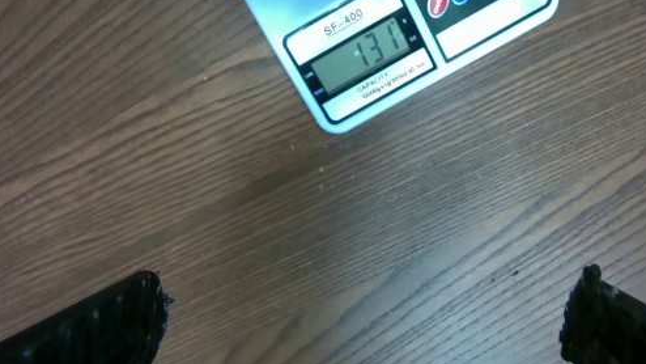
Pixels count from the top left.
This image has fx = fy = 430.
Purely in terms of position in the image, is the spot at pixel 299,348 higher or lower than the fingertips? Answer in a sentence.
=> The spot at pixel 299,348 is lower in the image.
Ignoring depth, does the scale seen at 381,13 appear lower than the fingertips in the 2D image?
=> No.
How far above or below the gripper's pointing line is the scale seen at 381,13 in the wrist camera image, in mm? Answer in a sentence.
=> The gripper's vertical error to the scale seen at 381,13, expressed in its own frame, is 36 millimeters up.
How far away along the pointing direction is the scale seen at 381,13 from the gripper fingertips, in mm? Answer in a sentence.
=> For the fingertips to be even with the scale seen at 381,13, the arm must advance 167 millimeters.
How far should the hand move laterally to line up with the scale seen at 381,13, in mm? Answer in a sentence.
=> Laterally, the scale seen at 381,13 lies away from the gripper tips by 4 millimeters to the right.
